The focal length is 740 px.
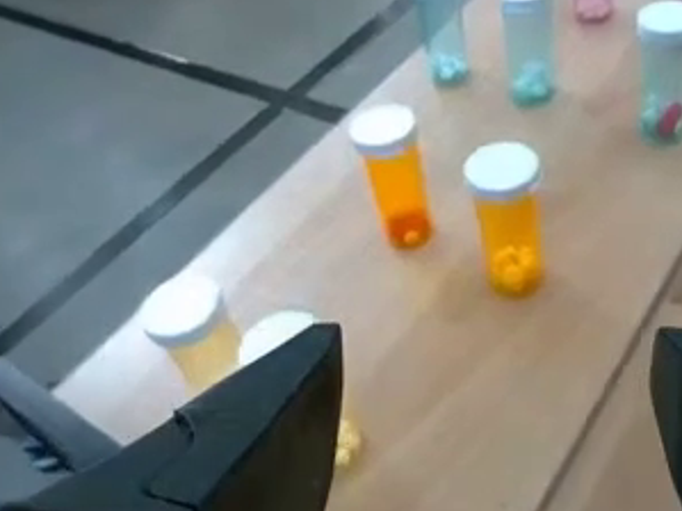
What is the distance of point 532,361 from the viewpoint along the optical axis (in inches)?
10.68

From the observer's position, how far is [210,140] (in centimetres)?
219.6

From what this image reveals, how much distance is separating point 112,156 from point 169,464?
2.303 metres

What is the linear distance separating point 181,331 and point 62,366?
159.5 cm

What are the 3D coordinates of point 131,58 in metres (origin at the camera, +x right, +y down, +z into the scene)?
(-0.711, -0.683, 2.649)

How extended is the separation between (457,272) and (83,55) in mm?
2707

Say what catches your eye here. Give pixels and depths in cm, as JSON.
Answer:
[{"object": "bottles", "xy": [507, 215], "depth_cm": 26.5}]

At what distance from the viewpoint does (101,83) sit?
2581 millimetres

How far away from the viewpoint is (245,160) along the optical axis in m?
2.086

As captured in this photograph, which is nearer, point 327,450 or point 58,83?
point 327,450

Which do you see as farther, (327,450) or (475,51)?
(475,51)

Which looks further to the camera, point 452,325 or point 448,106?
point 448,106

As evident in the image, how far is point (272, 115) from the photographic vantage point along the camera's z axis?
220.3 centimetres

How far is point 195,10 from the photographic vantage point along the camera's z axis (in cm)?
279.1

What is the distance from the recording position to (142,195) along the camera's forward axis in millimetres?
2091

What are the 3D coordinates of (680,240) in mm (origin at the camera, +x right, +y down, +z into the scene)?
(141, -6, 290)

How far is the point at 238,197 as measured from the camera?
1982mm

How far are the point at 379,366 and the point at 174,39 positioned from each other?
2.581 m
